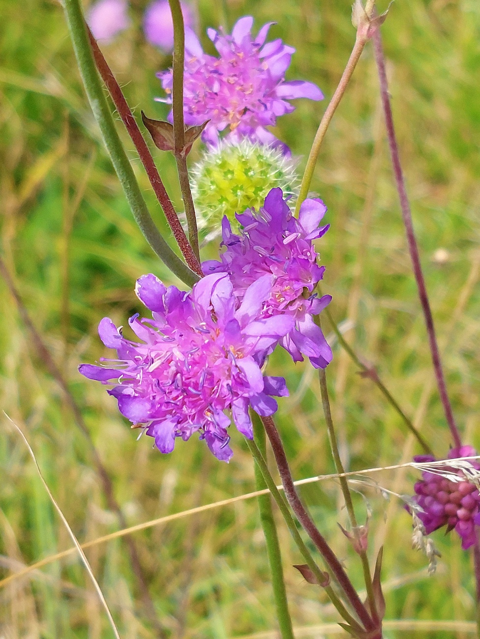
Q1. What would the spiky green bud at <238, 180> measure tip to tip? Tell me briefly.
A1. About 1.8 cm.

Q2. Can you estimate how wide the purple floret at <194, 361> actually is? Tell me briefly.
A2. 2.9 cm, roughly.

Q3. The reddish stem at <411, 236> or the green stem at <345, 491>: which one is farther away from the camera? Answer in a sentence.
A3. That would be the reddish stem.

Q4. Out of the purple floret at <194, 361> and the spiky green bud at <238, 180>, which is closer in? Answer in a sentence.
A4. Pretty sure it's the purple floret.

